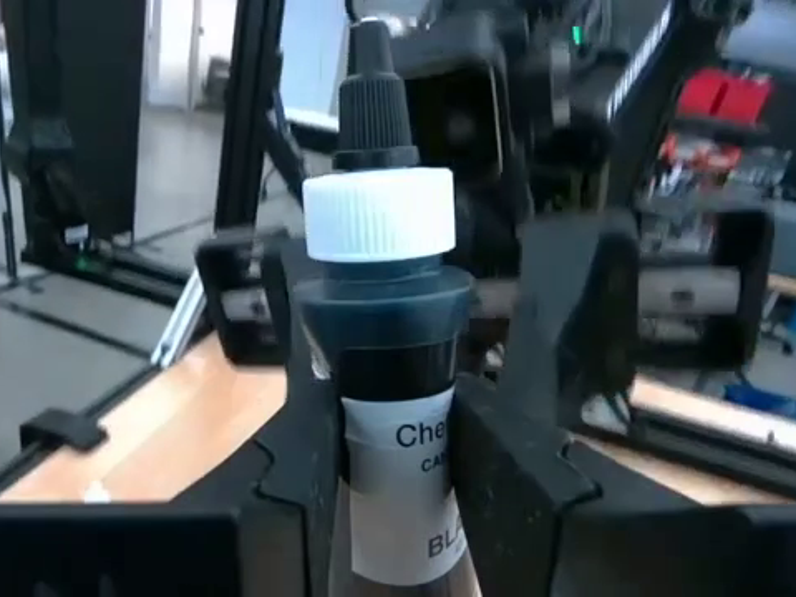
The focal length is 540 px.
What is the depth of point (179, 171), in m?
3.720
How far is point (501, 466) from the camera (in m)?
0.075
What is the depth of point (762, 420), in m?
0.603
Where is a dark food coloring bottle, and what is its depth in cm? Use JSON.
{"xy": [387, 300], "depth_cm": 8.6}
